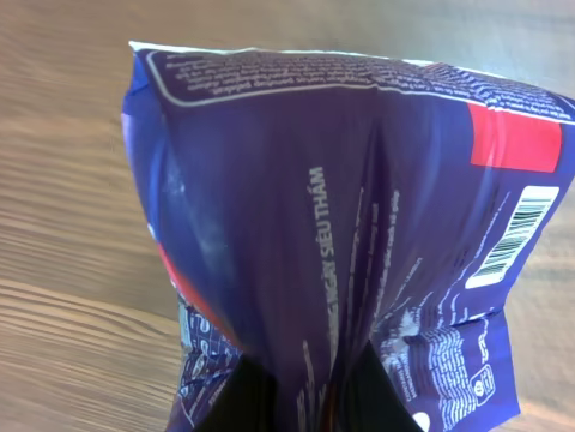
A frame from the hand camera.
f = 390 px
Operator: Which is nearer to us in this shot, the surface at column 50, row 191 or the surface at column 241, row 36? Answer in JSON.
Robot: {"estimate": "surface at column 241, row 36"}
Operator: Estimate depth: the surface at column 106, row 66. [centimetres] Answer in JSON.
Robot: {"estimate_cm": 24.3}
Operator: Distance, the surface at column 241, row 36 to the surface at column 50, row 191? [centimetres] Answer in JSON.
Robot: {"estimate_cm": 16.4}
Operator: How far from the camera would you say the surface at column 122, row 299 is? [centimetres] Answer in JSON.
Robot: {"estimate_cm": 27.0}
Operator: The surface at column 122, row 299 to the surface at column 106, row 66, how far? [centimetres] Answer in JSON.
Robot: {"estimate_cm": 15.2}
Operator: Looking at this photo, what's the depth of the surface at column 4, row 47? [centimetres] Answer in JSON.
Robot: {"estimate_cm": 25.5}
